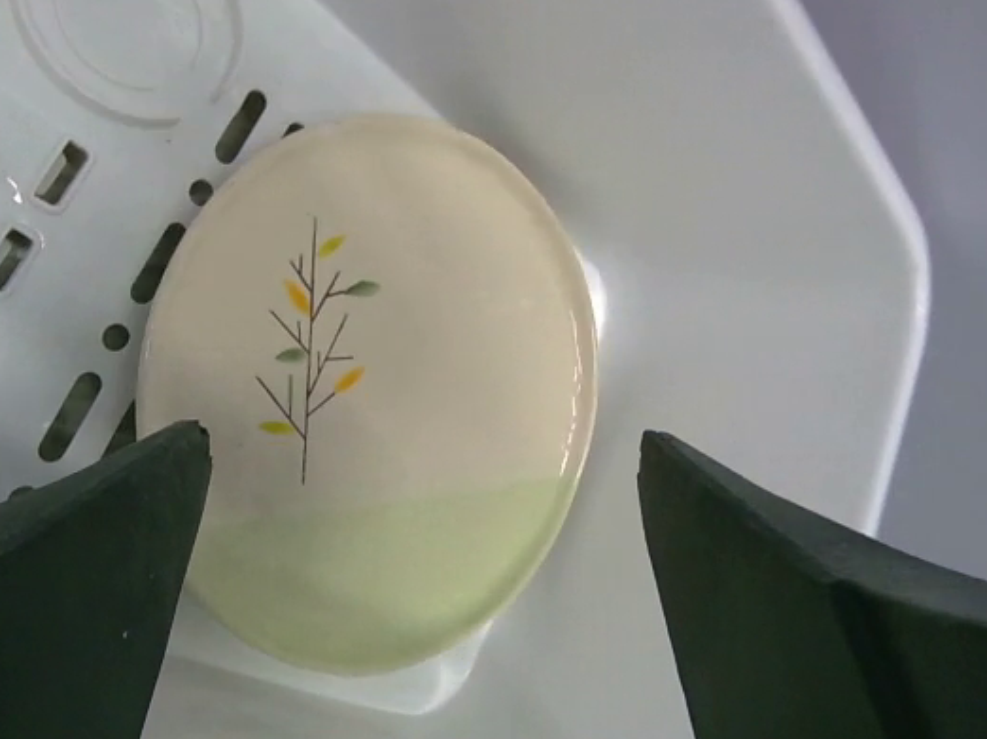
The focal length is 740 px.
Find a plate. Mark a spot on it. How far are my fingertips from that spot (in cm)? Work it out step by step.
Where the fingertips would meet: pixel (423, 444), depth ≈ 14.9 cm
Plate: pixel (373, 318), depth ≈ 29.0 cm
Ahead = object depth − fingertip depth = 29.0 − 14.9 = 14.1 cm
Right of the fingertips ≈ -2.5 cm
Down from the fingertips ≈ -3.2 cm
Distance = √(ahead² + right² + down²) = √(14.1² + (-2.5)² + (-3.2)²) = 14.7 cm
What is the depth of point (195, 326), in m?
0.248
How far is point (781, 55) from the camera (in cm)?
23.7
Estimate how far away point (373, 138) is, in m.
0.285
